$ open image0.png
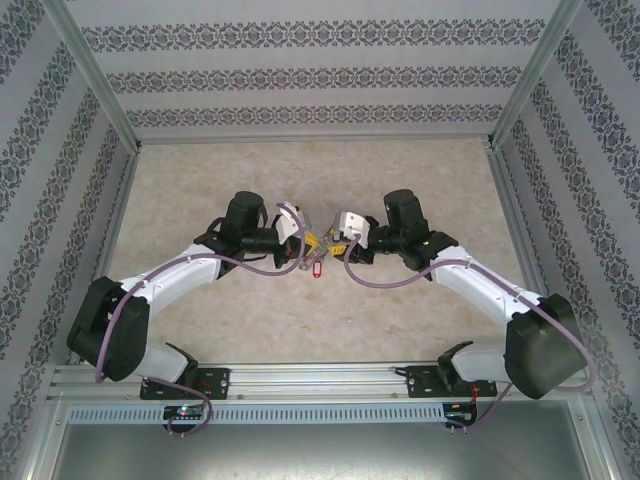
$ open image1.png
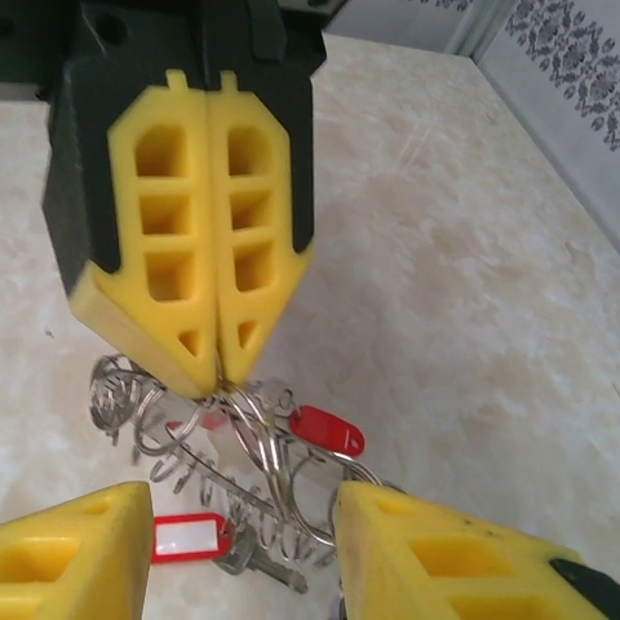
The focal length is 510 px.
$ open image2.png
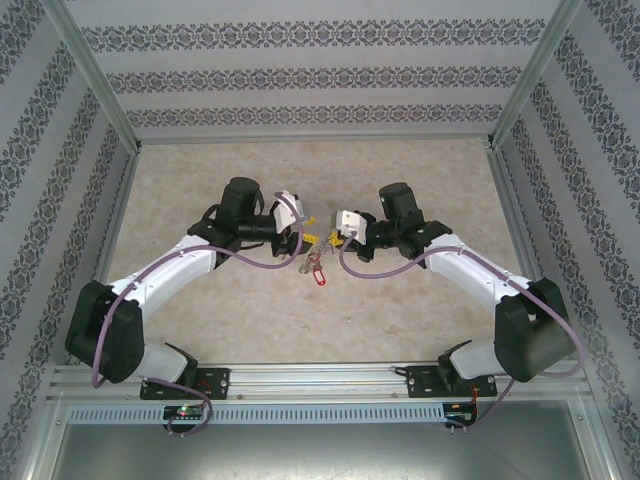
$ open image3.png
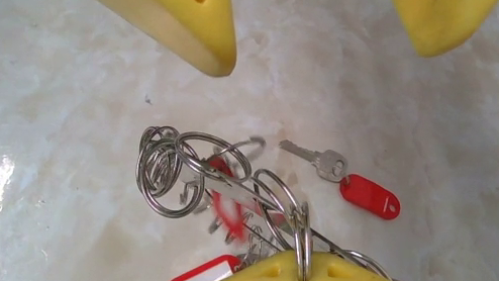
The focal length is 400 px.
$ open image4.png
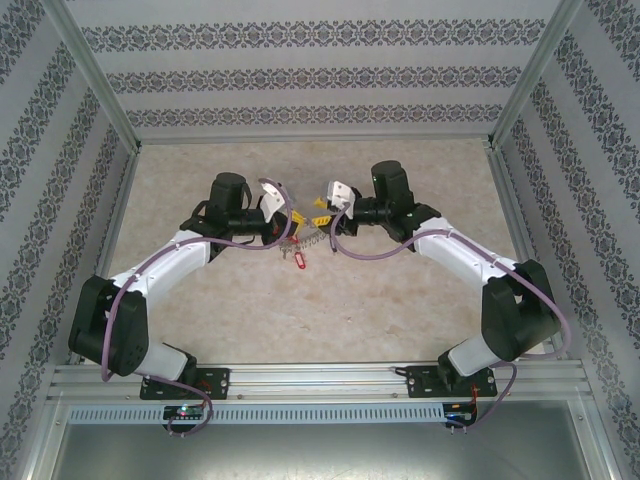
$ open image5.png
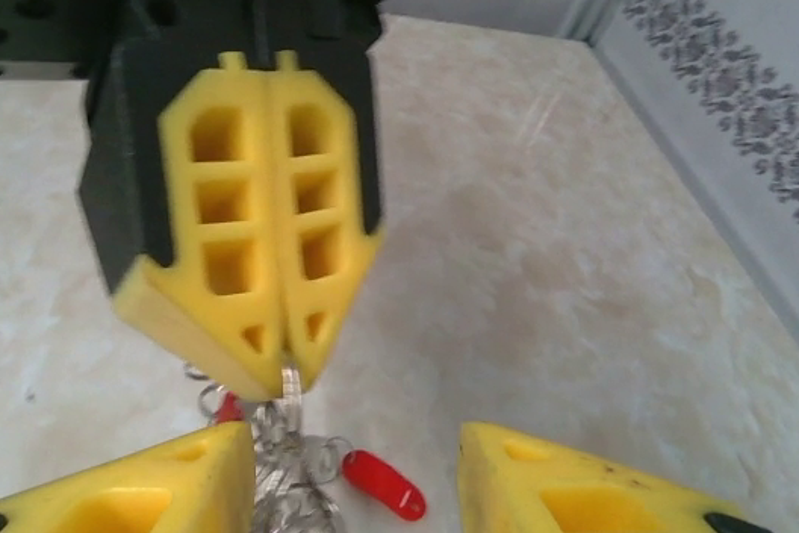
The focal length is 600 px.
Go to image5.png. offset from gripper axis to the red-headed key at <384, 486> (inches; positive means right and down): (0.6, 6.9)
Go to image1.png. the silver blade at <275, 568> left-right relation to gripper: right
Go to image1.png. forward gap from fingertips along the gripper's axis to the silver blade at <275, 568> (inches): 4.2
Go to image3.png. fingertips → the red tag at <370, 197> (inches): 7.9
